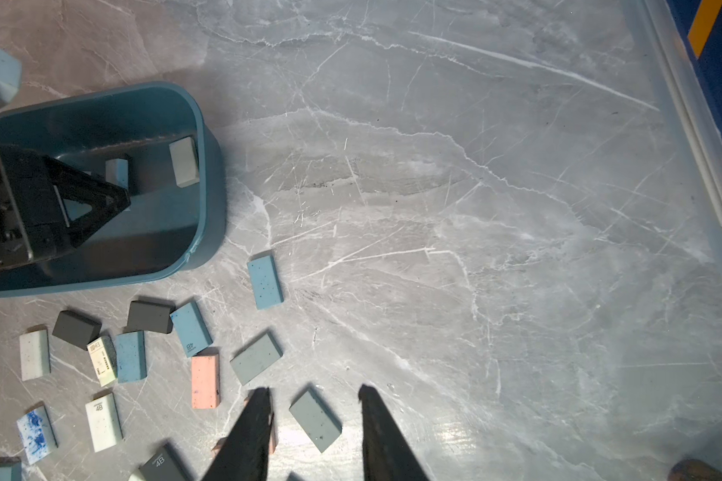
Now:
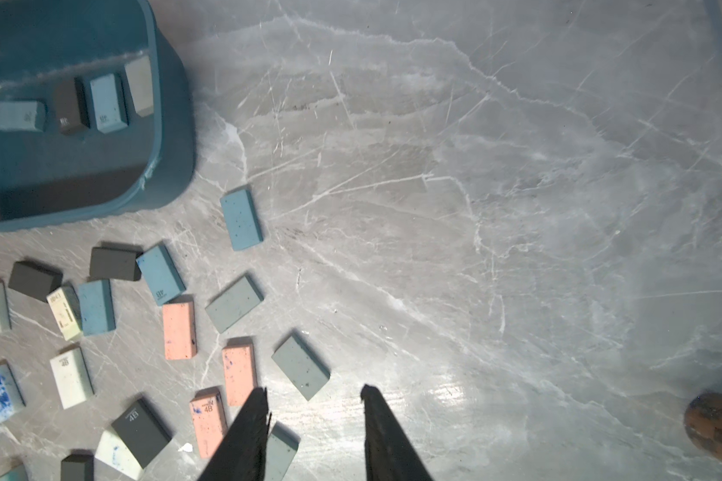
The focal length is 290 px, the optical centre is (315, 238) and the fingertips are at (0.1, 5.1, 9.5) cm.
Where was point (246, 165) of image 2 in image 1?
[270, 233]
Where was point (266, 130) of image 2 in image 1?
[289, 203]
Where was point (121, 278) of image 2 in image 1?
[155, 330]
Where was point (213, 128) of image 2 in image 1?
[242, 199]
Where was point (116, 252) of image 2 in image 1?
[152, 306]
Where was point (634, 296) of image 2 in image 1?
[616, 365]
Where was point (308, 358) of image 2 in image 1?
[322, 412]
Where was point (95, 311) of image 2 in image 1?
[130, 360]
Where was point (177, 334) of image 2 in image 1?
[203, 385]
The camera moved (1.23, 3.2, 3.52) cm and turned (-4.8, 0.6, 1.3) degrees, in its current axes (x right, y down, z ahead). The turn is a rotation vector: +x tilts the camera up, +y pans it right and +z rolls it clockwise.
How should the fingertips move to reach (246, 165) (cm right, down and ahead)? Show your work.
Match in image 1: (270, 233)
Lens distortion: small, but non-square pixels can throw off triangulation
Estimated depth ≈ 25.7 cm
Right of the camera ≈ -6.2 cm
Down from the camera ≈ -6.0 cm
Offset = (right, down, depth) − fingertips = (-6.2, -6.0, 25.7) − (0.1, 5.1, 9.5) = (-6.3, -11.1, 16.2) cm
Would the fingertips close on that exact spot? no
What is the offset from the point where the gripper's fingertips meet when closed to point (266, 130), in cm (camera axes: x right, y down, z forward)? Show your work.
Match in image 1: (289, 203)
Lens distortion: small, but non-square pixels can throw off triangulation
Estimated depth ≈ 25.6 cm
Right of the camera ≈ -4.3 cm
Down from the camera ≈ -8.9 cm
Offset = (right, down, depth) − fingertips = (-4.3, -8.9, 25.6) − (0.1, 5.1, 9.5) = (-4.4, -14.0, 16.1) cm
Would the fingertips close on that exact spot? no
